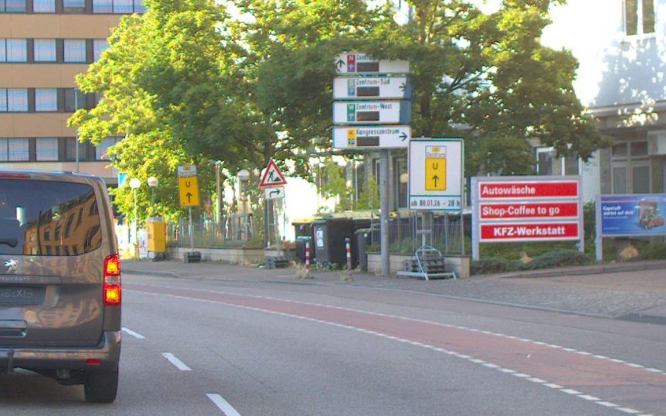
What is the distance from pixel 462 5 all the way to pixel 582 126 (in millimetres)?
5147

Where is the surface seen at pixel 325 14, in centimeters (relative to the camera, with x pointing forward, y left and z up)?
(5563, 19, 448)

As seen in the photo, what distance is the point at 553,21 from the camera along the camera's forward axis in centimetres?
5558

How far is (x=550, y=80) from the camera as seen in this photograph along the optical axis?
2215 inches

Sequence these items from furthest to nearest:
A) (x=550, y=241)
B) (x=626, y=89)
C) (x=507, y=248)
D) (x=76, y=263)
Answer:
(x=626, y=89)
(x=550, y=241)
(x=507, y=248)
(x=76, y=263)

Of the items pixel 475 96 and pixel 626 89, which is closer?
pixel 475 96

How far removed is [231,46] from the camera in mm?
68400

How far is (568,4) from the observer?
5514 cm

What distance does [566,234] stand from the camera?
57305 mm

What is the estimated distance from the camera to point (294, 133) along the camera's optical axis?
2542 inches

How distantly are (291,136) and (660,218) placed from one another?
19.0m

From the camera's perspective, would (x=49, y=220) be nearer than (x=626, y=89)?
Yes

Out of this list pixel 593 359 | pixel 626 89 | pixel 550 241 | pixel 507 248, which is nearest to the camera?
pixel 593 359

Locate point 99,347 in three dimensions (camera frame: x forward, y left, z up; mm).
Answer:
(18126, 1785, -1060)

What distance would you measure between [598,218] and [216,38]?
17964mm

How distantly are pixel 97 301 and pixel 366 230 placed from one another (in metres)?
35.2

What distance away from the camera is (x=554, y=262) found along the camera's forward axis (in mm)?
51519

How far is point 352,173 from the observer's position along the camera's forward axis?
66.8 meters

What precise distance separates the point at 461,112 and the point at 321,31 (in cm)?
1124

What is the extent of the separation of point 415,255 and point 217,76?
13909 millimetres

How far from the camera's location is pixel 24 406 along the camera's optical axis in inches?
708

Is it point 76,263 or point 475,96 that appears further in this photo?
point 475,96

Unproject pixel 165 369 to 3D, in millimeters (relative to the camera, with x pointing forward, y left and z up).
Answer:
(22373, 1574, -1507)
